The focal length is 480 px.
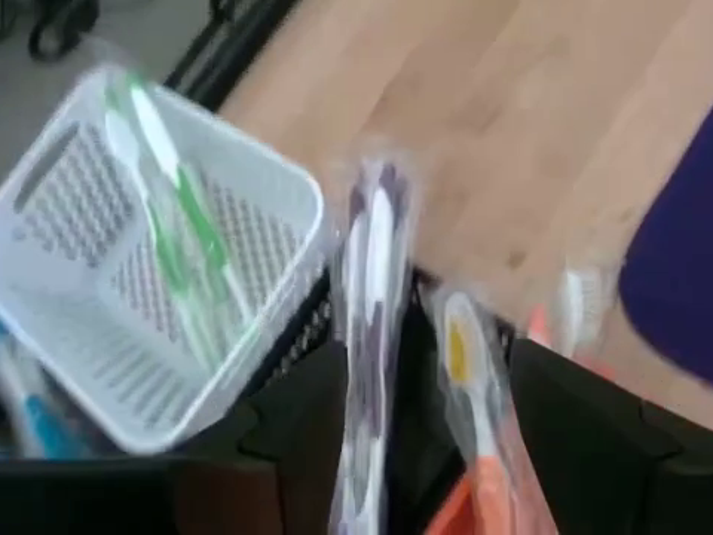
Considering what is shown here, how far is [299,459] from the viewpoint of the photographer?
0.068 m

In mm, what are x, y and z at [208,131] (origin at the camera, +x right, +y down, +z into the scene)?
(-81, -74, 267)

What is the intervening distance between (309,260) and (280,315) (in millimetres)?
30

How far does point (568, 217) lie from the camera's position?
26.5 cm

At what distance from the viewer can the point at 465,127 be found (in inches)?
11.84

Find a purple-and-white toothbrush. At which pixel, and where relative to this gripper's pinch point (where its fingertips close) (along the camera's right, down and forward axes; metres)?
(370,290), offset (-0.009, -0.010, 0.101)

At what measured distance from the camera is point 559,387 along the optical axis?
79mm

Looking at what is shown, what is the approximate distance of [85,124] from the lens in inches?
11.93

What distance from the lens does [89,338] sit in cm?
28.8

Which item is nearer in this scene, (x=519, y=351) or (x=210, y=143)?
(x=519, y=351)

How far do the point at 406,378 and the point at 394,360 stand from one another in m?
0.062

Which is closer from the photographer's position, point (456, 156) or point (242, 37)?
point (456, 156)

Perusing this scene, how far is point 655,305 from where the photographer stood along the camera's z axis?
236 millimetres

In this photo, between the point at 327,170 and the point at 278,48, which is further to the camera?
the point at 278,48

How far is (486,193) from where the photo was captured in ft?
0.933

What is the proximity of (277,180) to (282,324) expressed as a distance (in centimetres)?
8.0

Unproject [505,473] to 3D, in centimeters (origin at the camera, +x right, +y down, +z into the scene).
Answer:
(5.7, 7.9, 18.1)

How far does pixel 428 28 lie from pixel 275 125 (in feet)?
0.414
